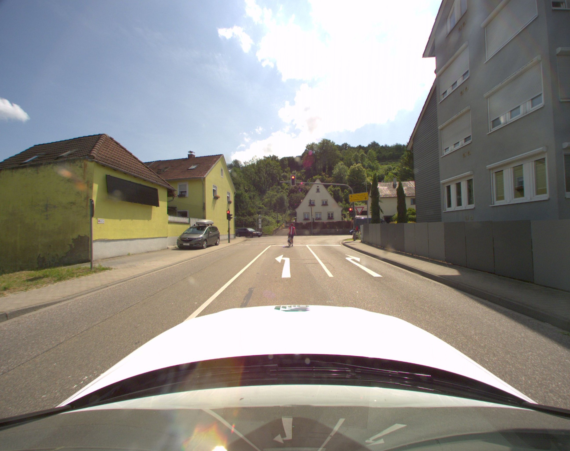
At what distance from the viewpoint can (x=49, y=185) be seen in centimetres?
1008

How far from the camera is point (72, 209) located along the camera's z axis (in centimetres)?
969

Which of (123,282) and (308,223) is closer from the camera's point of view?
(123,282)

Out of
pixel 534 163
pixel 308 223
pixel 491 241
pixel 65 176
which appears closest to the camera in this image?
pixel 491 241

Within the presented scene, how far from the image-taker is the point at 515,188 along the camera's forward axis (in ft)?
26.3

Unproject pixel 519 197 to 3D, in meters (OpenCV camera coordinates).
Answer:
(7.46, -0.86, 6.91)

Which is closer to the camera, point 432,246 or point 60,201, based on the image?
point 432,246

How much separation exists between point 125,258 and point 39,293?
550 centimetres

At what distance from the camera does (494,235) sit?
5774 mm

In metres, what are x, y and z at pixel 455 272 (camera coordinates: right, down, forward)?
(4.76, 1.35, 6.10)

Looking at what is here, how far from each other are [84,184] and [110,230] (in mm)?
2253

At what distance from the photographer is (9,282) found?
5.90 m

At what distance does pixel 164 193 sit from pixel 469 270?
1614 cm

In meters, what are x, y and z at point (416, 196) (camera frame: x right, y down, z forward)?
(8.84, -1.88, 14.81)

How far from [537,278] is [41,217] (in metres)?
18.3

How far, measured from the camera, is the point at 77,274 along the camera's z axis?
6814 mm

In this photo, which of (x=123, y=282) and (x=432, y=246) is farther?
(x=432, y=246)

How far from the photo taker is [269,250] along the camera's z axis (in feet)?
41.2

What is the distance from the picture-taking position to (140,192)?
39.3 feet

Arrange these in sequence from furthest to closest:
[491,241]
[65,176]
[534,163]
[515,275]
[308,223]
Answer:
[308,223] → [65,176] → [534,163] → [491,241] → [515,275]

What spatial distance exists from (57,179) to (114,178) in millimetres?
2365

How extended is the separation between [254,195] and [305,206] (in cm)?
2342

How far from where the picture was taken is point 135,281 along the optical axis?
624 centimetres
